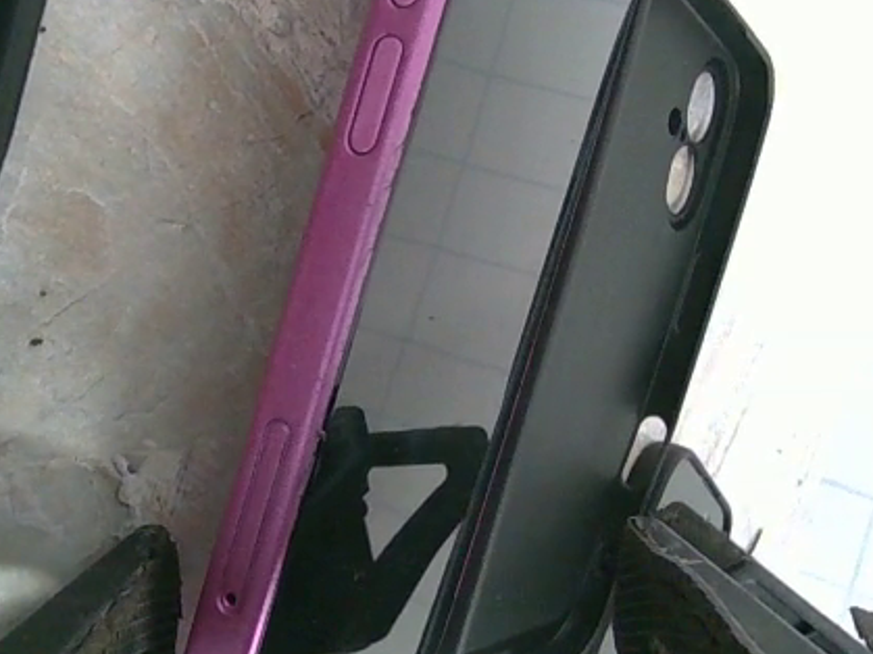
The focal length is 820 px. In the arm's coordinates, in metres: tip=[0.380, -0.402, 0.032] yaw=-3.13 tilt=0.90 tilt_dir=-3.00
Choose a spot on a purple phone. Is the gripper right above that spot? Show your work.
Purple phone: at (346, 198)
Going straight down, the gripper lands at: (265, 495)
Gap right in the picture ≈ -0.003 m
Gap up in the picture ≈ 0.044 m
Picture right, in the arm's axes = (cos(yaw), sin(yaw)) = (cos(-3.13), sin(-3.13)) = (-1.000, -0.012)
Picture up, in the arm's axes = (-sin(yaw), cos(yaw)) = (0.012, -1.000)
Move = gap right × picture right + gap up × picture up = -0.003 × (-1.000, -0.012) + 0.044 × (0.012, -1.000) = (0.004, -0.044) m
Goal = tip + move = (0.380, -0.402) + (0.004, -0.044) = (0.384, -0.446) m
Distance to move = √(0.004² + (-0.044)²) = 0.044 m
Lined up (within 0.02 m)? 0.044 ≥ 0.02, so no
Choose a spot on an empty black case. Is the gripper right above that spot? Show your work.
Empty black case: at (617, 303)
Going straight down, the gripper lands at: (265, 495)
Gap right in the picture ≈ 0.100 m
Gap up in the picture ≈ -0.005 m (measured in the arm's xy plane; from this camera angle, the point appears above the landing spot)
Picture right, in the arm's axes = (cos(yaw), sin(yaw)) = (cos(-3.13), sin(-3.13)) = (-1.000, -0.012)
Picture up, in the arm's axes = (-sin(yaw), cos(yaw)) = (0.012, -1.000)
Move = gap right × picture right + gap up × picture up = 0.100 × (-1.000, -0.012) + (-0.005) × (0.012, -1.000) = (-0.100, 0.004) m
Goal = tip + move = (0.380, -0.402) + (-0.100, 0.004) = (0.280, -0.398) m
Distance to move = √((-0.100)² + 0.004²) = 0.100 m
Lined up (within 0.02 m)? 0.100 ≥ 0.02, so no
